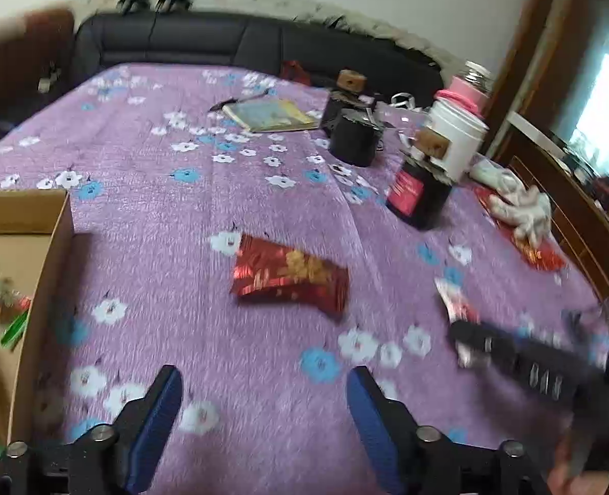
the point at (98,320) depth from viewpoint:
15 centimeters.
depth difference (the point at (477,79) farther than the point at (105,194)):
19 centimeters.
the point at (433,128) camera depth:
39 centimeters.
